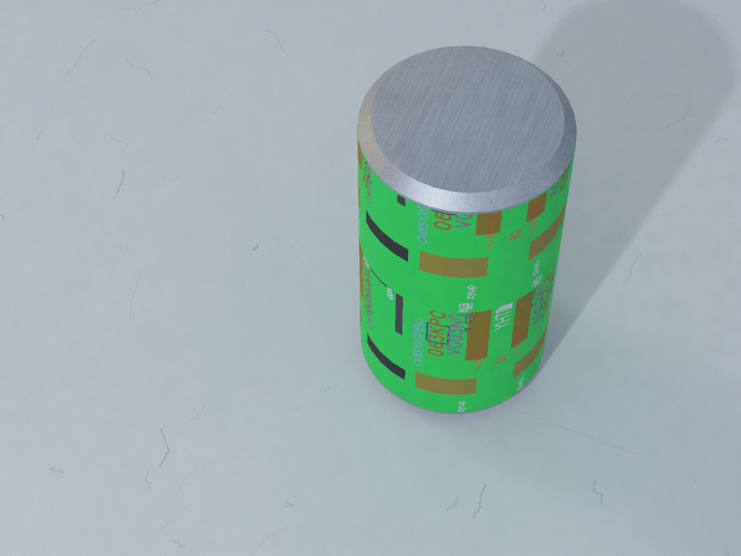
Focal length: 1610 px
The camera sees the can at pixel (460, 224) at a depth of forty-seven centimetres.
From the lens, the point at (428, 274) is about fifty centimetres away.
The point at (247, 536) appears at a camera distance of fifty-four centimetres.
